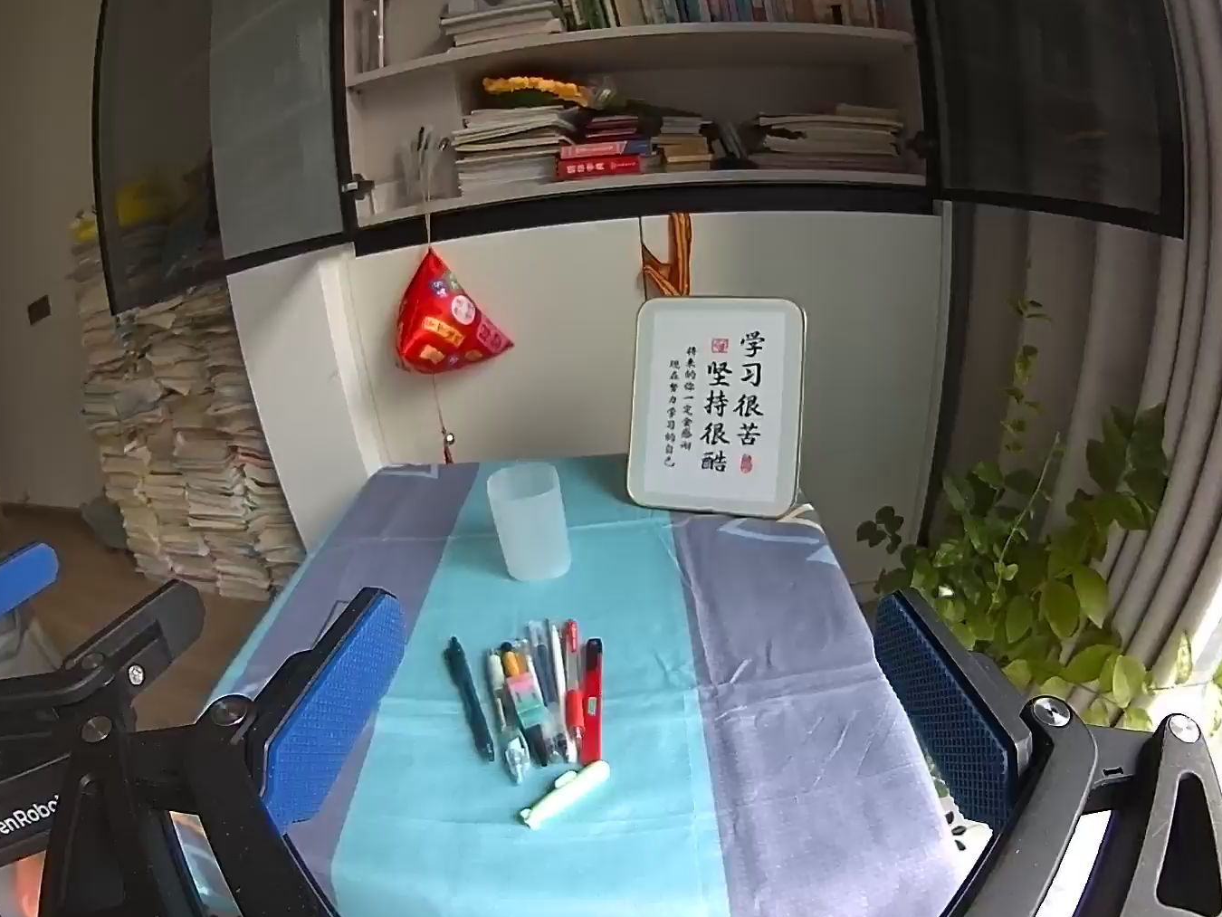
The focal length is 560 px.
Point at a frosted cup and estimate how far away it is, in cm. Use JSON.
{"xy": [527, 507], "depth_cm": 49.5}
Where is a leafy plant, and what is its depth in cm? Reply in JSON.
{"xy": [1015, 588], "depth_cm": 57.1}
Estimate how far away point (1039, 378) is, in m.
0.699
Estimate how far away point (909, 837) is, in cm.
24.5
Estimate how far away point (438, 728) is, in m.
0.361
